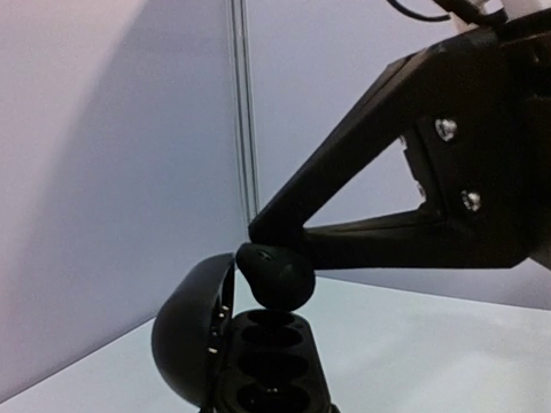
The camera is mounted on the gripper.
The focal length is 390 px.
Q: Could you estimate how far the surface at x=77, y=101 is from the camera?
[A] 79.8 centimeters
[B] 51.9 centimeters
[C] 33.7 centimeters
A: [B] 51.9 centimeters
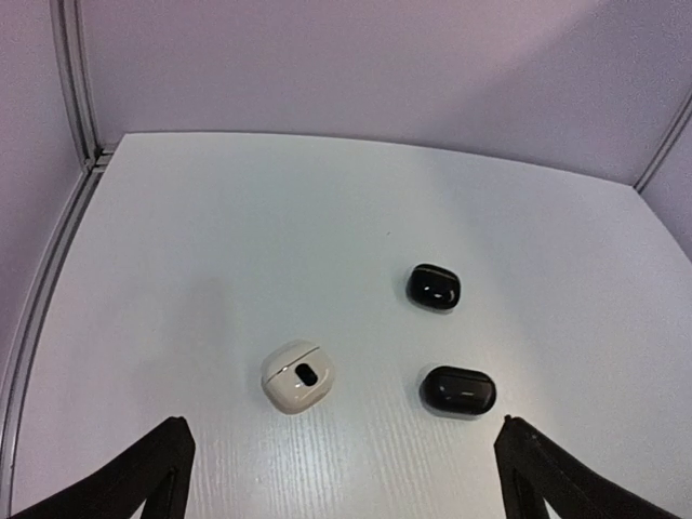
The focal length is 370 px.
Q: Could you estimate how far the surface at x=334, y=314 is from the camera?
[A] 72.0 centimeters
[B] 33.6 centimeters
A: [B] 33.6 centimeters
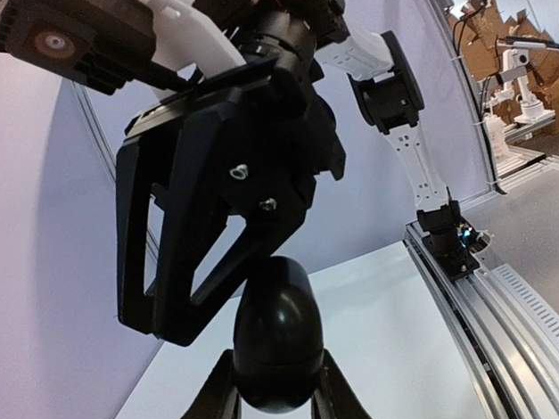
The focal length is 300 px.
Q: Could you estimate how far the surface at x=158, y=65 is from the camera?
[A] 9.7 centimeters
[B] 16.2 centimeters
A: [A] 9.7 centimeters
